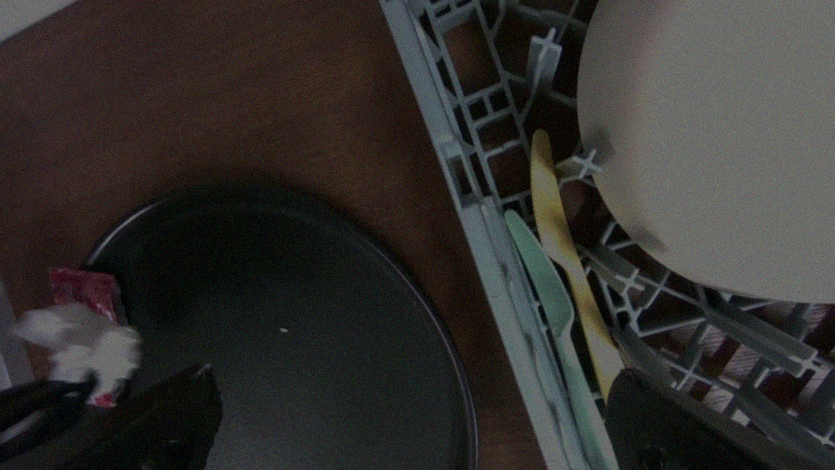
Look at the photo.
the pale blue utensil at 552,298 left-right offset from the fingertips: 81mm to the right.
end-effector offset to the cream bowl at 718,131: 114mm to the right, 41mm up, 89mm forward.
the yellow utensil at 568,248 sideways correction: 90mm to the right.
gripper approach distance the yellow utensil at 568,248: 151mm.
